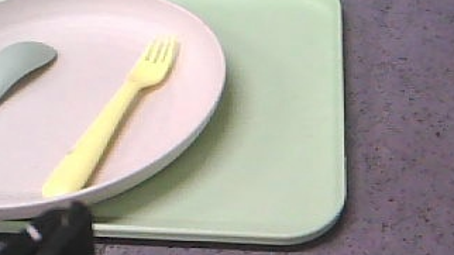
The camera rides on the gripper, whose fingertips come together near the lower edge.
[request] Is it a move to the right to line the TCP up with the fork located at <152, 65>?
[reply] Nope.
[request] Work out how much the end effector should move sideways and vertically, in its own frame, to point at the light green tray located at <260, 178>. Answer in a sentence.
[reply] To center the light green tray located at <260, 178> on the tool axis, the gripper moves 0.7 cm left and 13.5 cm down.
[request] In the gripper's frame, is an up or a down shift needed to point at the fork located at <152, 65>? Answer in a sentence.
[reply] To aim directly at the fork located at <152, 65>, the end effector must shift, in its own frame, down.
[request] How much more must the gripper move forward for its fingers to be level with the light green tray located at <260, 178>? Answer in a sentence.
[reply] To be level with the light green tray located at <260, 178>, the gripper must still advance 25.8 cm.
